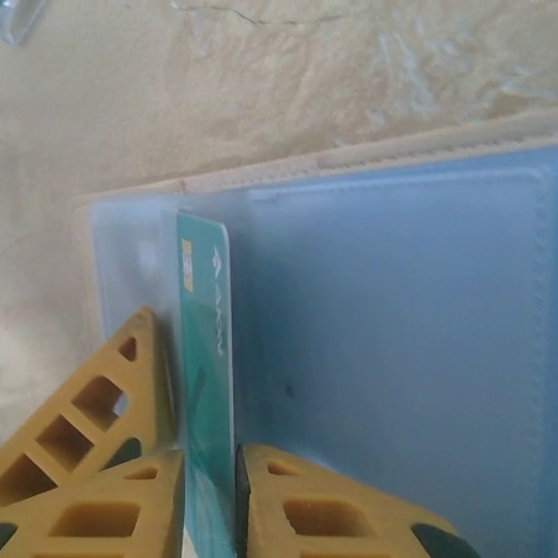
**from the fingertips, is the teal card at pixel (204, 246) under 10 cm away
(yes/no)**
yes

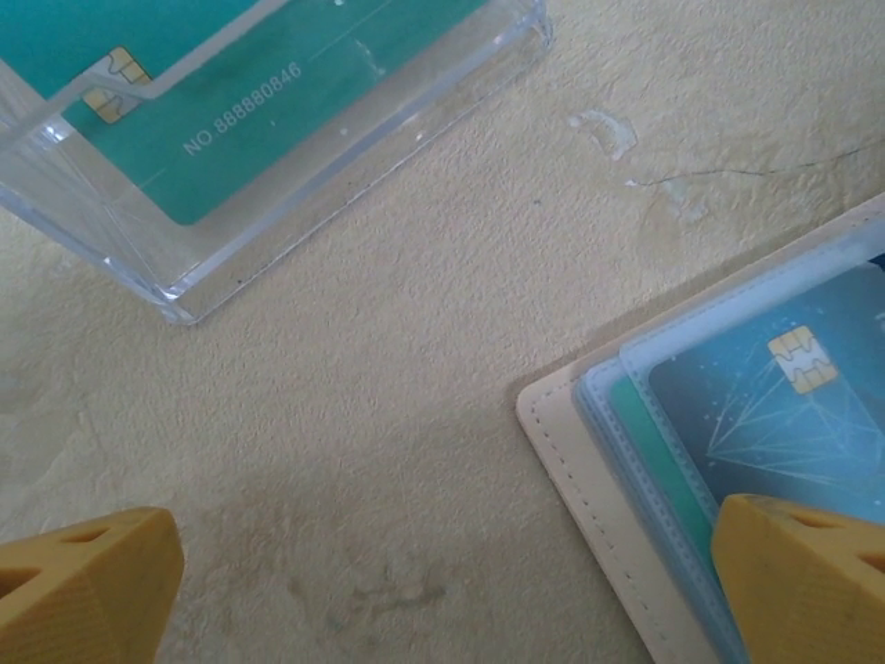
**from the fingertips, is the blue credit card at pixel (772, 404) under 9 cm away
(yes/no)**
yes

